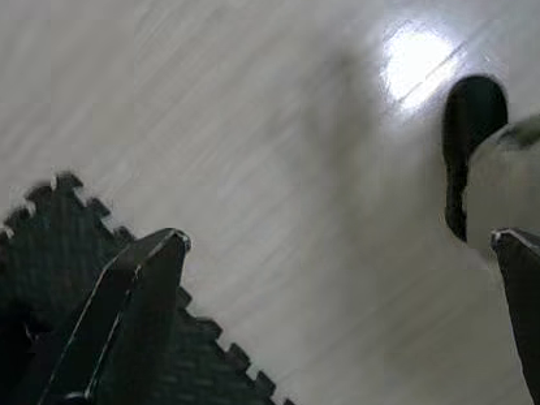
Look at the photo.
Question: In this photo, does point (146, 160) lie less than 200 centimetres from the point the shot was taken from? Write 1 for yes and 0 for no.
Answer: 1

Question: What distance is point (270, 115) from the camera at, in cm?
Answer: 67.7

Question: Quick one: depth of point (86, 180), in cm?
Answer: 75.3

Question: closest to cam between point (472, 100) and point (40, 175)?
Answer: point (472, 100)

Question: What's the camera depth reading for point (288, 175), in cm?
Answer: 69.3

